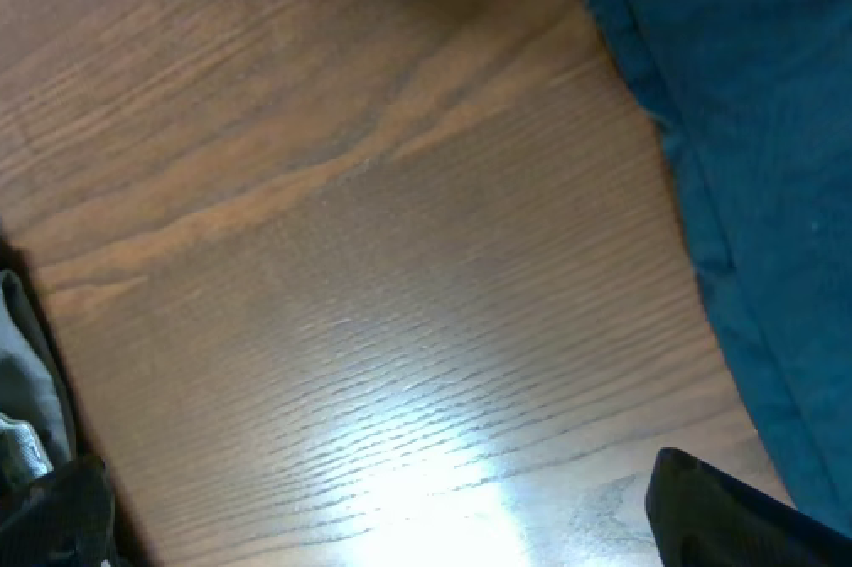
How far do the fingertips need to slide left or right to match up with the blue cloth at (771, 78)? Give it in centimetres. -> 15.5 centimetres right
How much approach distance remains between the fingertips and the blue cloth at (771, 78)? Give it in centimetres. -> 15.9 centimetres
